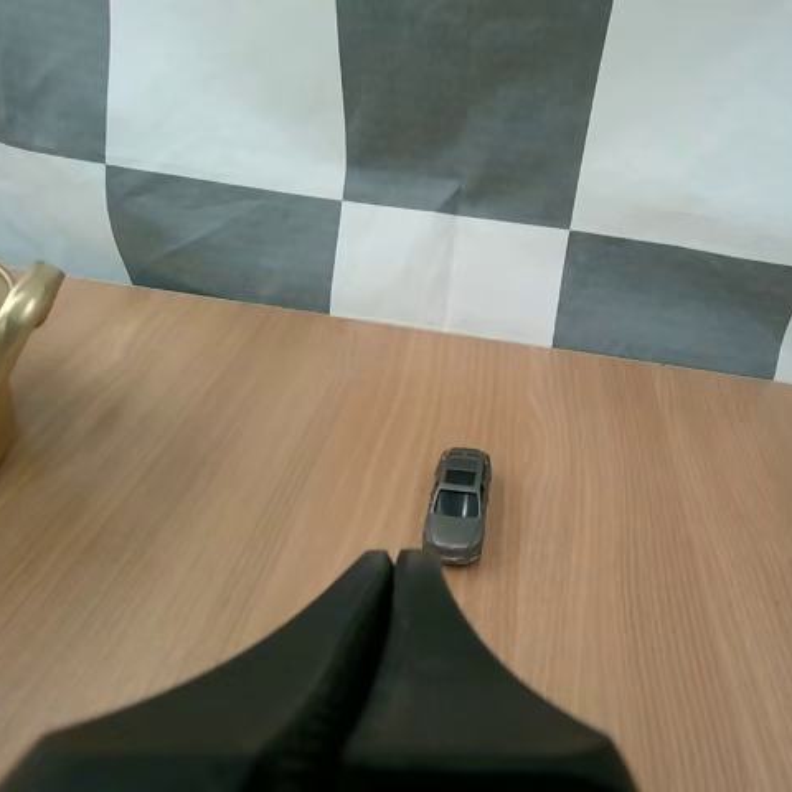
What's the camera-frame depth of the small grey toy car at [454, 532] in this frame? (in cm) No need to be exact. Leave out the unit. 28
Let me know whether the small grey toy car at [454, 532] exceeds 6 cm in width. No
